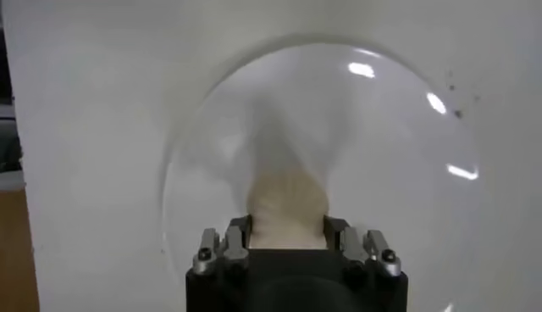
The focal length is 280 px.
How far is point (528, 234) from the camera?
32.2 cm

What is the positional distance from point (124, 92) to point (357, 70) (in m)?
0.226

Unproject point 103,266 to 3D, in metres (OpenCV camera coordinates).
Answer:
(-0.161, 0.103, 0.260)

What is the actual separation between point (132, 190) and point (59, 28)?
167 mm

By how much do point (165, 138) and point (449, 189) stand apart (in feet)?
0.987

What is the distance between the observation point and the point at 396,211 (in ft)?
0.979

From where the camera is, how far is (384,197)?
0.977 ft

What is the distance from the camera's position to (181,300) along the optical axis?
10.61 inches

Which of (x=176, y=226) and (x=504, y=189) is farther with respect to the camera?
(x=504, y=189)

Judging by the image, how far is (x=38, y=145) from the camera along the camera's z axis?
0.255 metres

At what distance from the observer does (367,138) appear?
29.3 cm

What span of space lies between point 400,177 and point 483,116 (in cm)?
12.9

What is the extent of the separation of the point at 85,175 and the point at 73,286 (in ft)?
0.341

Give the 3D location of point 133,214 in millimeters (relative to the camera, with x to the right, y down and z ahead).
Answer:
(-135, 54, 265)

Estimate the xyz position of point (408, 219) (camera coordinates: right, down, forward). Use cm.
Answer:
(14.5, 6.7, 29.8)

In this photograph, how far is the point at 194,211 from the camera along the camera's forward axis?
0.880 feet

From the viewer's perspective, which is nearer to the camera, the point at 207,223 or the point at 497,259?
the point at 207,223

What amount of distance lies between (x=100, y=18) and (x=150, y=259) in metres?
0.236

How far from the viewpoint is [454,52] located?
12.38 inches

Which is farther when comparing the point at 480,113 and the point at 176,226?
the point at 480,113

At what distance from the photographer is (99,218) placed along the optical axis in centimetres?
26.0
